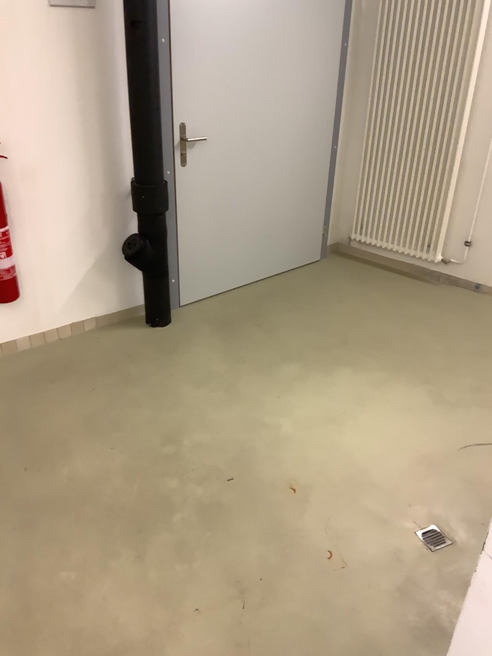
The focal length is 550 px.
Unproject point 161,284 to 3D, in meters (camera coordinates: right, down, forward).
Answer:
(-0.48, -0.21, 3.12)

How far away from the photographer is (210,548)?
1827 millimetres

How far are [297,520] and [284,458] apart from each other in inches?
12.9

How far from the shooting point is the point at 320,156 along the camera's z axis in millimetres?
3859

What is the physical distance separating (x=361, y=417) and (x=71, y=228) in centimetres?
175

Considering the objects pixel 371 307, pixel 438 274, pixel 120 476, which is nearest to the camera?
pixel 120 476

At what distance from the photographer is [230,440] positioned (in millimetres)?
2328

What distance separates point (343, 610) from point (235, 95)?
2.68 m

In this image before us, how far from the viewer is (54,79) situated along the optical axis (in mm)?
2547

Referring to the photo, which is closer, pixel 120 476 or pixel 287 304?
pixel 120 476

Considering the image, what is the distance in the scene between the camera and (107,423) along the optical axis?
240 cm

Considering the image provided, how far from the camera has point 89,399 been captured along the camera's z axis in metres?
2.55

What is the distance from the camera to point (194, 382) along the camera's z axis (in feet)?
8.91

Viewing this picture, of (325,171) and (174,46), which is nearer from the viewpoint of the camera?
(174,46)

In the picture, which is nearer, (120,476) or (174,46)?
(120,476)

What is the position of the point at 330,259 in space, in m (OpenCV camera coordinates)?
(0.68, -0.49, 4.33)

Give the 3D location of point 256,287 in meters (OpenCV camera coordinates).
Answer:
(0.08, -0.23, 3.75)

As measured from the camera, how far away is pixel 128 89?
2727 mm

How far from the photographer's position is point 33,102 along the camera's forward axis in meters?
2.53

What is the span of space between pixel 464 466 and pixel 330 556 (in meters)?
0.75

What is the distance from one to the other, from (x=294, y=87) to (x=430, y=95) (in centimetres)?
87

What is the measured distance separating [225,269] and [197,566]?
7.17 feet

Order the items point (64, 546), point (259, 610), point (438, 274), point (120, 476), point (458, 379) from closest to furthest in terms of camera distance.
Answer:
point (259, 610) < point (64, 546) < point (120, 476) < point (458, 379) < point (438, 274)
